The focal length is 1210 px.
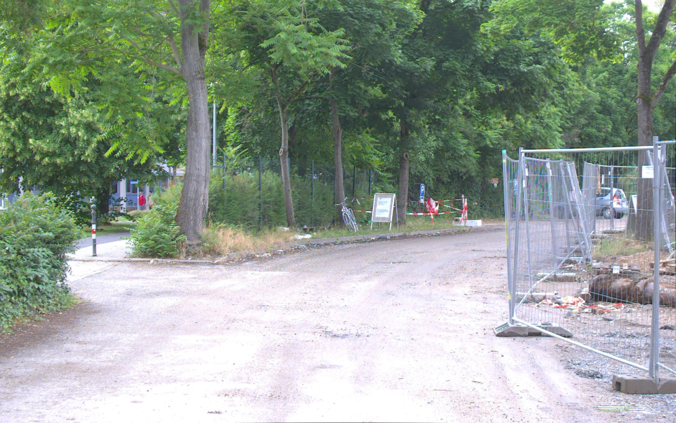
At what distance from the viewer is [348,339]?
12383mm

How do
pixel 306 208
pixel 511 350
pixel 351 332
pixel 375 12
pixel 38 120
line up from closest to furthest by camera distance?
pixel 511 350, pixel 351 332, pixel 375 12, pixel 306 208, pixel 38 120

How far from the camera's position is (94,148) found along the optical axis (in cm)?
3789

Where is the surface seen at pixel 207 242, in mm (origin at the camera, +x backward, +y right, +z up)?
(-23882, -2542, -688)

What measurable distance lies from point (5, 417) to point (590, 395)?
14.5ft

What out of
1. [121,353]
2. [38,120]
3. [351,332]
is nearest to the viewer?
[121,353]

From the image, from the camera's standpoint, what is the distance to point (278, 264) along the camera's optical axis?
22.6 meters

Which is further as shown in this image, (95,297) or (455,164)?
(455,164)

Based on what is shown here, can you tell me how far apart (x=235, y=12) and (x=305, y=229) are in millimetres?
5503

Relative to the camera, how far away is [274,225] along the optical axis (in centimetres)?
2921

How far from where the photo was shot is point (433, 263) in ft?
76.1

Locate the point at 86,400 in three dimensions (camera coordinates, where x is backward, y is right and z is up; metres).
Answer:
(-8.64, -1.78, -1.38)

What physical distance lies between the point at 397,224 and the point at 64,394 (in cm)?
2765

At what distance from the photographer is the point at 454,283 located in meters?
19.3

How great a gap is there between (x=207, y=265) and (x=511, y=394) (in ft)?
44.5

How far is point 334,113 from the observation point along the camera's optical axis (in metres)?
40.0

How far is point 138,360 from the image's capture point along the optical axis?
34.9 feet

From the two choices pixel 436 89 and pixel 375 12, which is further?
pixel 436 89

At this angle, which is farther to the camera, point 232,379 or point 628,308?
point 628,308

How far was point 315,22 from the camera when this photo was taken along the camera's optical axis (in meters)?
24.0

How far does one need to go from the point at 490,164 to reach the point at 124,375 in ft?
150

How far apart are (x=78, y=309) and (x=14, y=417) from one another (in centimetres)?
676

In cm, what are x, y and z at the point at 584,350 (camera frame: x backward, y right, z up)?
(-1192, 246, -140)
